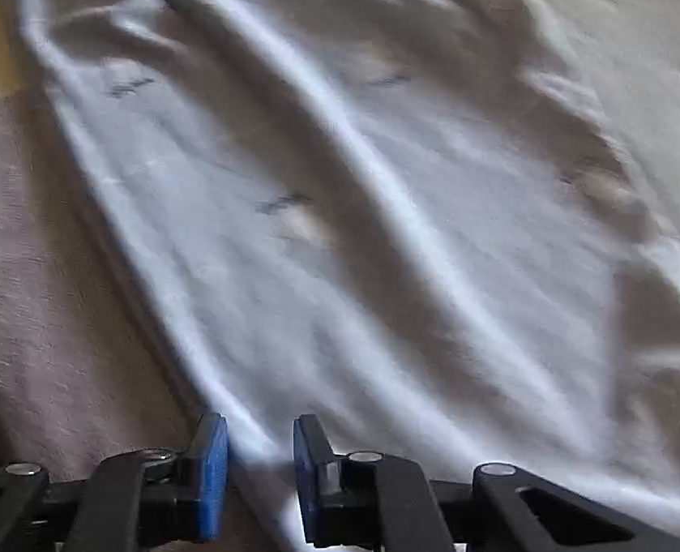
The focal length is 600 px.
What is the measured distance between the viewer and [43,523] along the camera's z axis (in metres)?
0.08

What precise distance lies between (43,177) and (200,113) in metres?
0.07

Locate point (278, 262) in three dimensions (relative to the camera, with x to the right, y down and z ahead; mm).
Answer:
(-21, -5, 209)

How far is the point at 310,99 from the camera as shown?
0.799 ft

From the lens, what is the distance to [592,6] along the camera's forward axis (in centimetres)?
34.4

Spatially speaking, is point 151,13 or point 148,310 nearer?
point 148,310

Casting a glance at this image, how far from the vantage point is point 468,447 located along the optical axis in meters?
0.19

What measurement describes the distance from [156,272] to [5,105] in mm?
116

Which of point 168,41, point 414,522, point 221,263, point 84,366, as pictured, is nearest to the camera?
point 414,522

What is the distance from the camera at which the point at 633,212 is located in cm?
24.4

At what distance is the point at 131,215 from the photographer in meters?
0.21

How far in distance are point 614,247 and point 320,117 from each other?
134mm

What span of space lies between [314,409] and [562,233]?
0.414 ft

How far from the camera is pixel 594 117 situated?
0.26 m

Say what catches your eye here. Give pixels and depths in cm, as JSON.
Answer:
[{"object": "trousers", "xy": [363, 188], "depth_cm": 22.8}]

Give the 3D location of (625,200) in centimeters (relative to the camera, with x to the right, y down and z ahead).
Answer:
(12.7, -3.3, 24.6)

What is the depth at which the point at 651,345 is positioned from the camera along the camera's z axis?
21.4 cm

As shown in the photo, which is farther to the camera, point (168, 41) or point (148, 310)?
point (168, 41)
